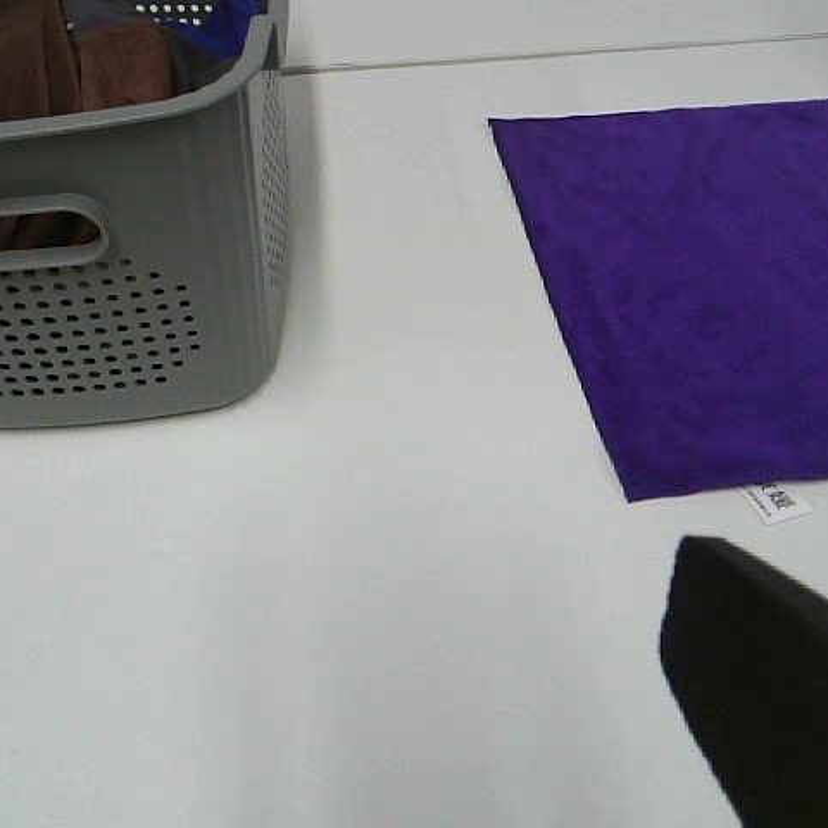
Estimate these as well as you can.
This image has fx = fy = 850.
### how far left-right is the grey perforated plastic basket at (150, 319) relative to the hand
7.9 centimeters left, roughly.

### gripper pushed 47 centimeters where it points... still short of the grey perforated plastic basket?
no

